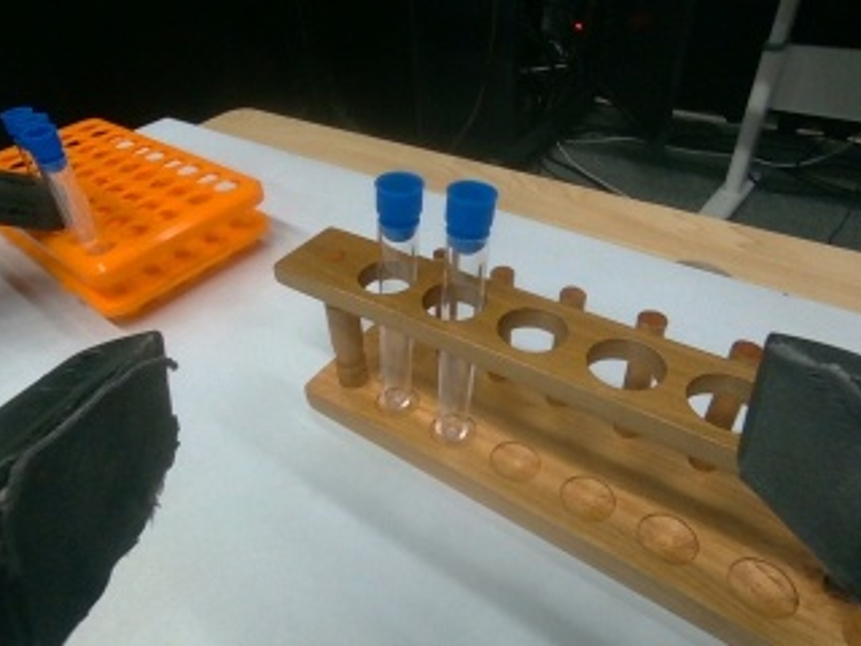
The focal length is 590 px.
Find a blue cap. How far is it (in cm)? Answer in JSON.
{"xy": [396, 184], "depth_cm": 19.2}
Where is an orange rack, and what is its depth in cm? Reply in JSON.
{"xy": [178, 219], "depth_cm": 35.0}
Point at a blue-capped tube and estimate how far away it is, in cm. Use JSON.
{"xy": [472, 195], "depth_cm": 18.1}
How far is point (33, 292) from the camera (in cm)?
39.3
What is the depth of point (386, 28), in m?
1.465
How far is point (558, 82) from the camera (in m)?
1.812
